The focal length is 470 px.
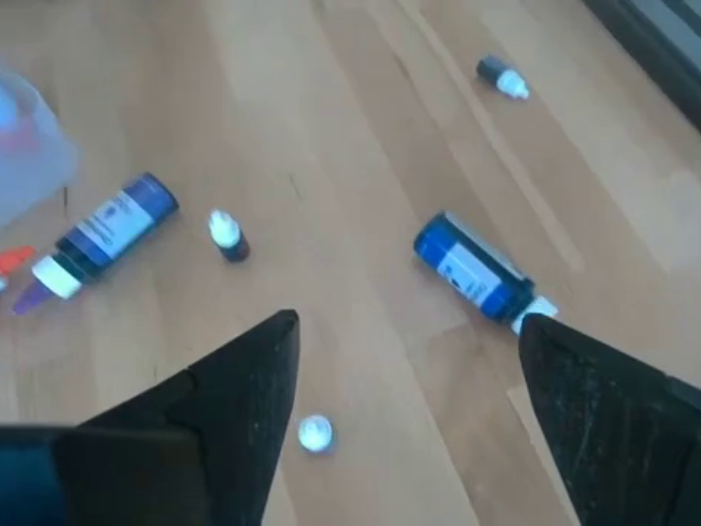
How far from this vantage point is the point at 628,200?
34.2 cm

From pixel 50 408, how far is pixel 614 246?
0.38 metres

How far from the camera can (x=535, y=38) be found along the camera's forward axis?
0.42m

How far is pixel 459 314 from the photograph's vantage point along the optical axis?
0.31m

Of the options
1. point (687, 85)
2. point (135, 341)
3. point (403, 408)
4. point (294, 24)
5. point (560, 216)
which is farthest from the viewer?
point (294, 24)

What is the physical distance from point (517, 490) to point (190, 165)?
1.038 feet

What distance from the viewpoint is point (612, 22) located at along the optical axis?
41.4 centimetres

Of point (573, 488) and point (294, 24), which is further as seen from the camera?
point (294, 24)

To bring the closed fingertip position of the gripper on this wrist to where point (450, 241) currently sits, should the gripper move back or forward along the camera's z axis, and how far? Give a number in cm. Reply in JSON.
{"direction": "forward", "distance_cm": 18.7}

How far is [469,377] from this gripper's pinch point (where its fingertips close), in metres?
0.20

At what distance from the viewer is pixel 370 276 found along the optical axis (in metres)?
0.32

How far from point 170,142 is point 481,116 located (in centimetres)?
25.0

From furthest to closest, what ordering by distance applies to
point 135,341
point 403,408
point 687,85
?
point 687,85
point 135,341
point 403,408

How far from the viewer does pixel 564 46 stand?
0.41 meters

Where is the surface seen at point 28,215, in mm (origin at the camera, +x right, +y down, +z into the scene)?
(-238, -35, 356)

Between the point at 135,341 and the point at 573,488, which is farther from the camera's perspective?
the point at 135,341

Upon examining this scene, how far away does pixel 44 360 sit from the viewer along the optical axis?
0.31m

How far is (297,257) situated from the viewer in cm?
33.3

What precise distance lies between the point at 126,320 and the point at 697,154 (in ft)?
1.43

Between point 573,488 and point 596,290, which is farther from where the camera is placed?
point 596,290

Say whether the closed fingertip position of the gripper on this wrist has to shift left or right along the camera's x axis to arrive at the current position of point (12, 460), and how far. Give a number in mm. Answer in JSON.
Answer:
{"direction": "left", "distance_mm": 40}

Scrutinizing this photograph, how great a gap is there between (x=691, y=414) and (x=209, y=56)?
0.45 m

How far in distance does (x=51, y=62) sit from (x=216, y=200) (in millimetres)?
227

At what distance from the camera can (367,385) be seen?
0.29 metres

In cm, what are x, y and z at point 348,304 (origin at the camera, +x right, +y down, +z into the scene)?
(-0.1, 2.7, 31.6)

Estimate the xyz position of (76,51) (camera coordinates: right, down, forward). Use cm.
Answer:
(-24.7, -19.1, 43.4)

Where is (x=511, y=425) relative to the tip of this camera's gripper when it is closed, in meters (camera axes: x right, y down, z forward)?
(0.082, 0.078, 0.169)
